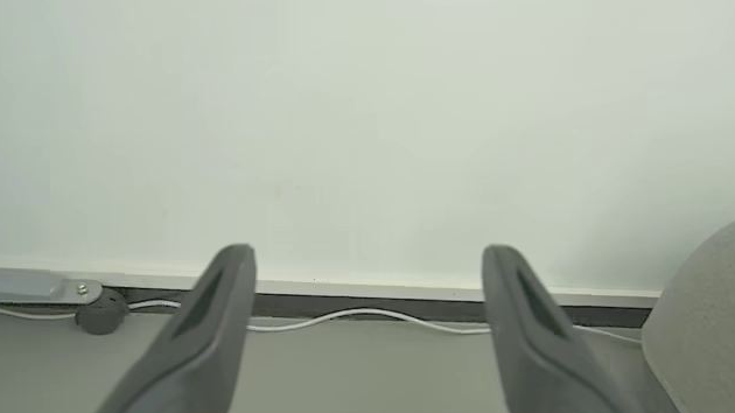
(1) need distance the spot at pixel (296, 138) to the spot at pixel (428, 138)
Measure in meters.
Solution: 0.146 meters.
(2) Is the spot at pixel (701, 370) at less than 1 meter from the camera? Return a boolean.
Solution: True
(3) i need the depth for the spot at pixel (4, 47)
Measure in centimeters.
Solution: 51.7 centimeters.
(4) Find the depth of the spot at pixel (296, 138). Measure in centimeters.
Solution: 61.6 centimeters.
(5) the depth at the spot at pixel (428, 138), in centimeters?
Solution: 63.9 centimeters.
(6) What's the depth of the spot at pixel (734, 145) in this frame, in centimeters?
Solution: 70.1 centimeters.
